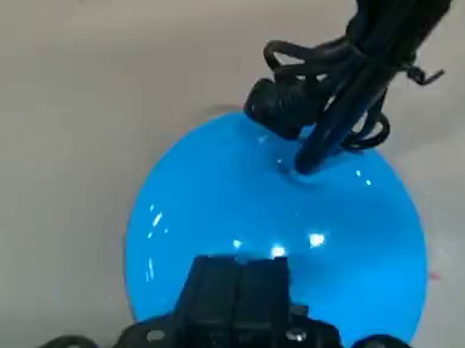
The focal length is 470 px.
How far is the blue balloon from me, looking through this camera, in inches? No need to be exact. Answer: 9 inches
